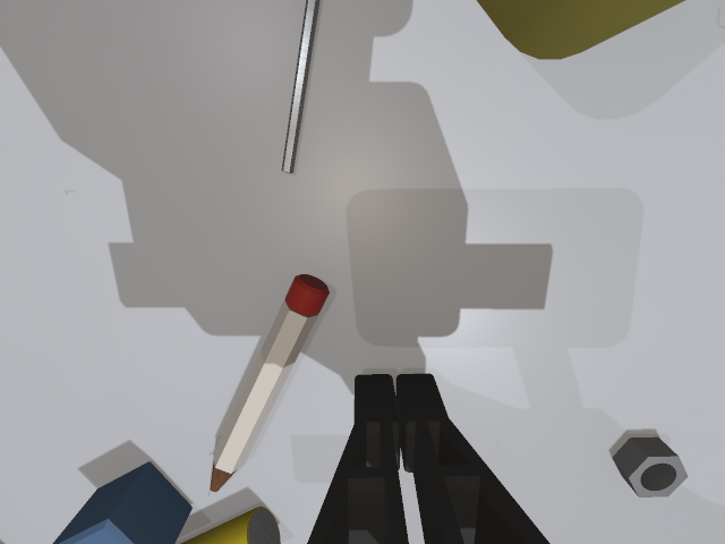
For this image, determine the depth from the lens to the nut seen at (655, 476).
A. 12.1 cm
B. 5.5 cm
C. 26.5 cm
A
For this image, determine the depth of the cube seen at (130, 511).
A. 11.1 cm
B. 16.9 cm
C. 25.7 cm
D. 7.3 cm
A
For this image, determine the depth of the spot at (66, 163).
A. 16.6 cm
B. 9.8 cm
B
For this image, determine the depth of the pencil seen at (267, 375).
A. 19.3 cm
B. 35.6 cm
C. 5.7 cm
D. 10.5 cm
D
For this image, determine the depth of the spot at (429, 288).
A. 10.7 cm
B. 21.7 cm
A
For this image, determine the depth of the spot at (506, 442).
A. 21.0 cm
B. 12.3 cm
B
